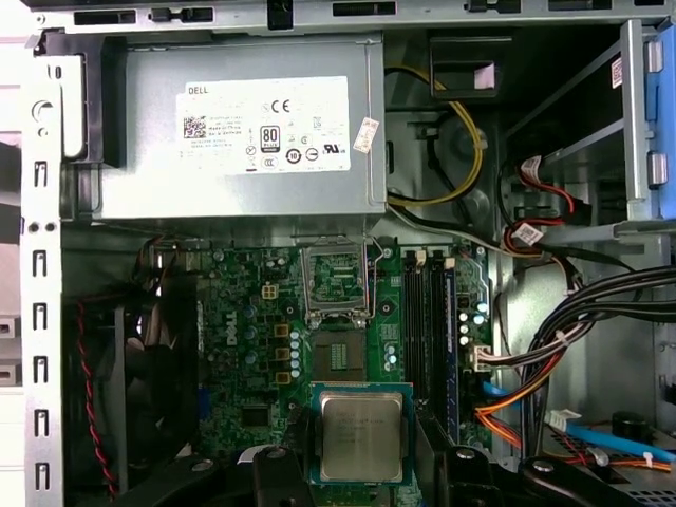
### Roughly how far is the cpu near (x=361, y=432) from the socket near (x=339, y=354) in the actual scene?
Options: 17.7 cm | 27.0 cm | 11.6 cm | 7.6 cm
17.7 cm

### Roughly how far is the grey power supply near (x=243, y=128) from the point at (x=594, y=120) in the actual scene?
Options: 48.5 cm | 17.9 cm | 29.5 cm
17.9 cm

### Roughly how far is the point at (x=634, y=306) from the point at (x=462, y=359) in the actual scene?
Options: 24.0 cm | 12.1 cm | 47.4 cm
12.1 cm

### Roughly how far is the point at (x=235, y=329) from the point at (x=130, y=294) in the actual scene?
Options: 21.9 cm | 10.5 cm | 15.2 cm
10.5 cm

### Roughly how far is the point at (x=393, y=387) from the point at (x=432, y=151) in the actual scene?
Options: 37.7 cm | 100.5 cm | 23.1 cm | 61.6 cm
23.1 cm

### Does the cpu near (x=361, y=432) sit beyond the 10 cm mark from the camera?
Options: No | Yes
Yes

